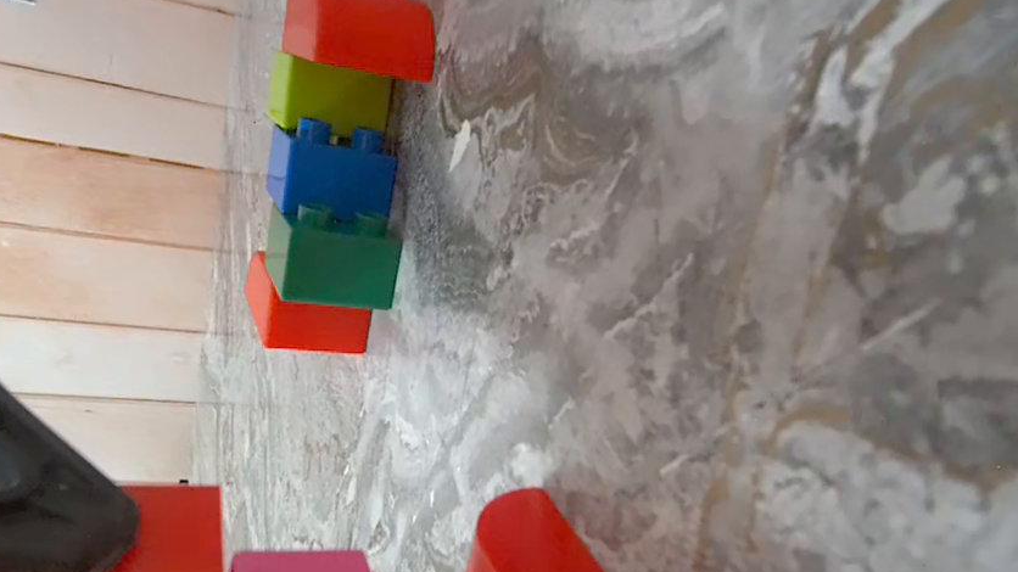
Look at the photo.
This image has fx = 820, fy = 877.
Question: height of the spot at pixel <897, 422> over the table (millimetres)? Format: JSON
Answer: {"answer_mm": 0}

